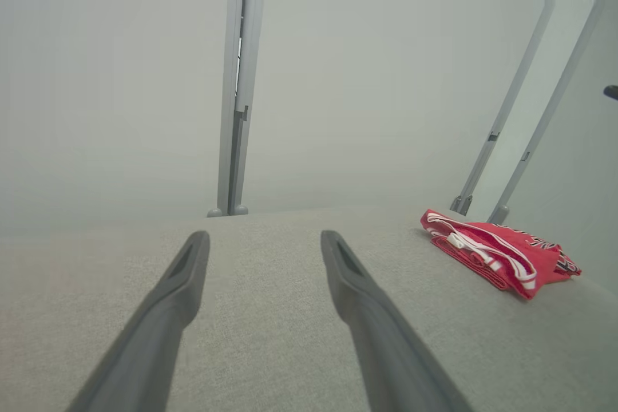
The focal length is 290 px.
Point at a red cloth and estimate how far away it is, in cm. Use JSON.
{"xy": [520, 262], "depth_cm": 35.6}
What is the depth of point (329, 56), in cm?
69.1
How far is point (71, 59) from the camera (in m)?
0.47
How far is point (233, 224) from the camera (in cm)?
42.6
